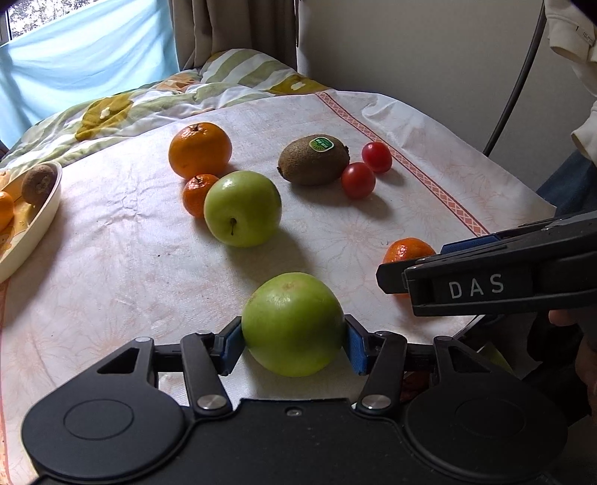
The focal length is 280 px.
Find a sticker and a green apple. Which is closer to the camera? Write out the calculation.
Sticker: pixel (320, 143), depth ≈ 22.6 cm
Green apple: pixel (243, 204), depth ≈ 17.1 cm
Comparison: 17.1 < 22.6
Closer: green apple
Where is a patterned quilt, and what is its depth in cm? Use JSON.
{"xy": [235, 76], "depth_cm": 90.5}
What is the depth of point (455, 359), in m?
0.08
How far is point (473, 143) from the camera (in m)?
0.62
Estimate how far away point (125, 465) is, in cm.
3.5
